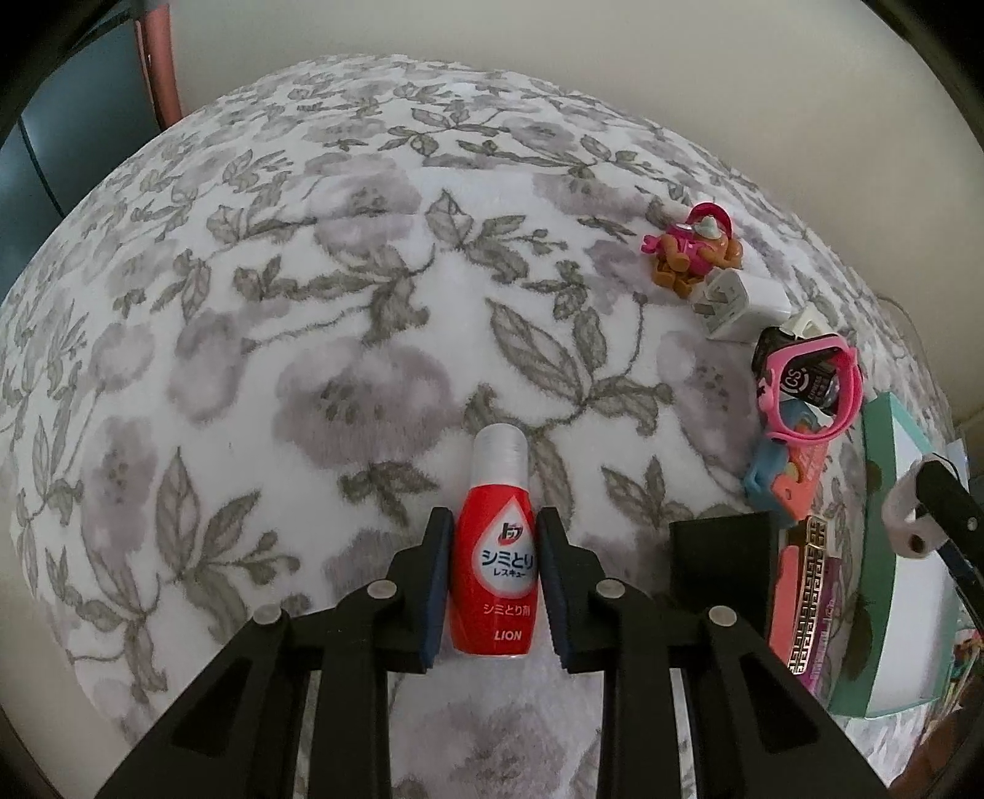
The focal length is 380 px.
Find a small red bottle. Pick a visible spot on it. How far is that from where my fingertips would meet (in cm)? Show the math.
Where the fingertips would meet: pixel (489, 520), depth: about 13.1 cm
Small red bottle: pixel (496, 566), depth: about 9.8 cm
Ahead = object depth - fingertip depth = 9.8 - 13.1 = -3.3 cm
Right of the fingertips: about 0.2 cm
Down from the fingertips: about 0.4 cm
Distance = sqrt(ahead^2 + right^2 + down^2) = sqrt((-3.3)^2 + 0.2^2 + 0.4^2) = 3.3 cm
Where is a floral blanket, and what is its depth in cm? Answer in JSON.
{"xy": [307, 369], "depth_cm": 14.3}
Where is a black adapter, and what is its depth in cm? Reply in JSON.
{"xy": [722, 560], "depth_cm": 10.7}
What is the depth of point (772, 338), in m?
0.159
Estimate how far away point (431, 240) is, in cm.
17.9
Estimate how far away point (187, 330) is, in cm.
14.3
